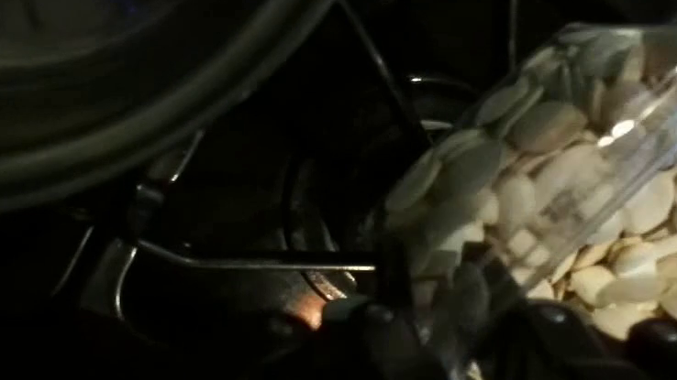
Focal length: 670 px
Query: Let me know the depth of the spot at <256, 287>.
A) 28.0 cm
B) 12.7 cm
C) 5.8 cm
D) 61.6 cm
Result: A
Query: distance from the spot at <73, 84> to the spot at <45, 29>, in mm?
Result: 20 mm
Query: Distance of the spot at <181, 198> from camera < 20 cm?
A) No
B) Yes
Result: A
